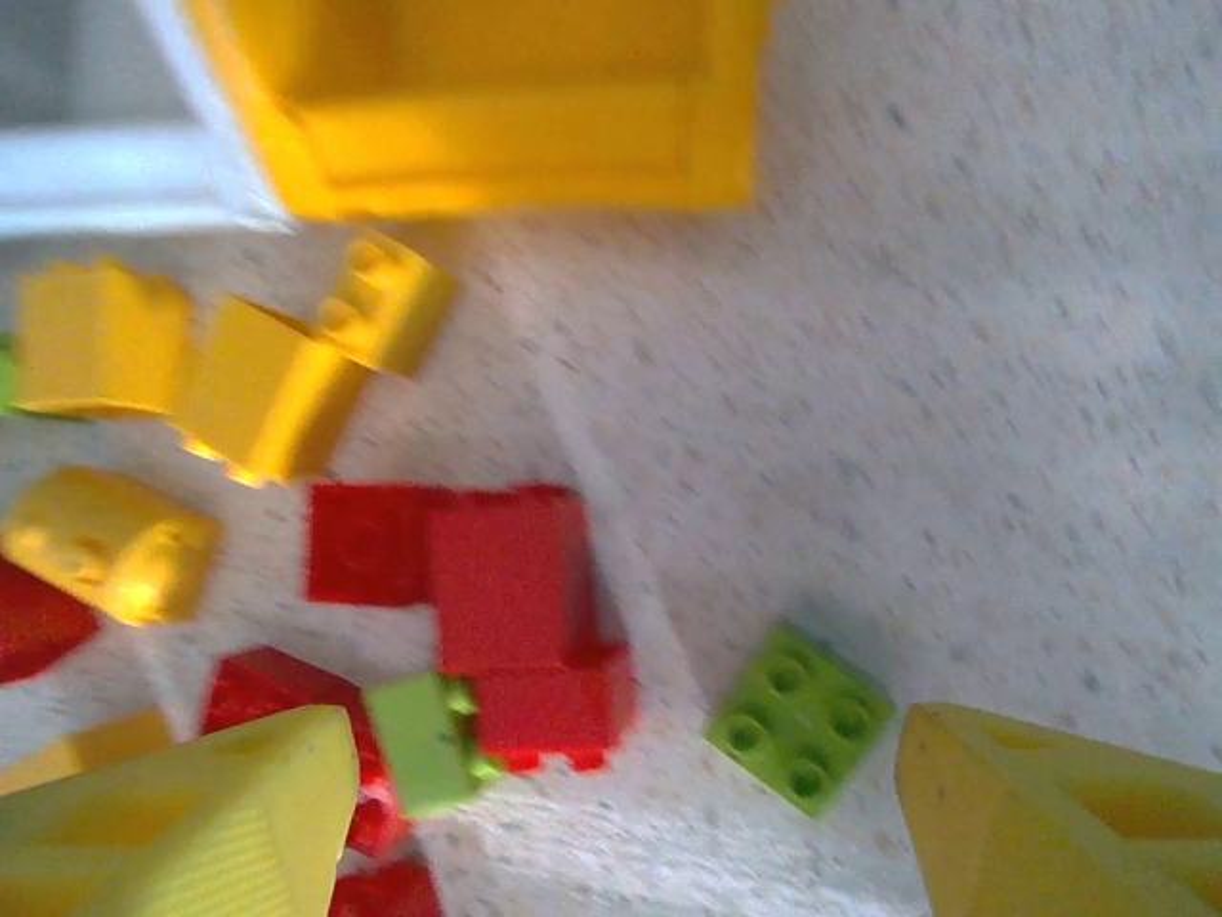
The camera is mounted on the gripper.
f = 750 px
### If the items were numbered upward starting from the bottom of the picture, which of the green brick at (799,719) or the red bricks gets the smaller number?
the green brick

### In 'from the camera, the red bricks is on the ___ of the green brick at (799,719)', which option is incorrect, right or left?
right

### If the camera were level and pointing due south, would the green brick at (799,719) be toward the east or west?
west

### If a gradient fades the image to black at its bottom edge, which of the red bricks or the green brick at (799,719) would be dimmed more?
the green brick

